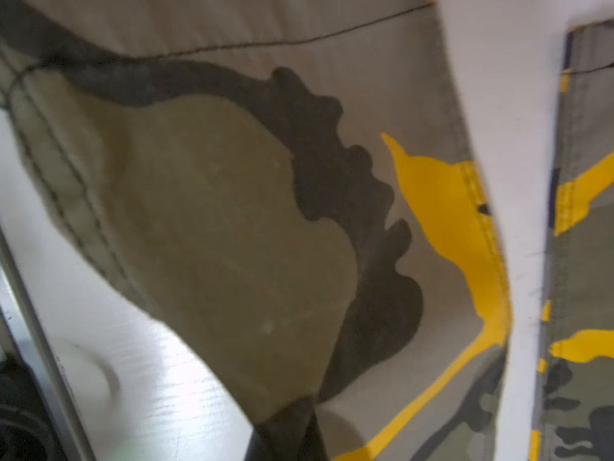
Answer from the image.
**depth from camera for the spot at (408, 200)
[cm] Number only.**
19

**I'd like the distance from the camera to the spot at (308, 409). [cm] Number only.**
9

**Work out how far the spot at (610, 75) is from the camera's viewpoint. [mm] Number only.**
191

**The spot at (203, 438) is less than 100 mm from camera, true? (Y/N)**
N

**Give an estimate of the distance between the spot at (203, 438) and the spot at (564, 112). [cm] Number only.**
27

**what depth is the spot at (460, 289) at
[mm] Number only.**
210

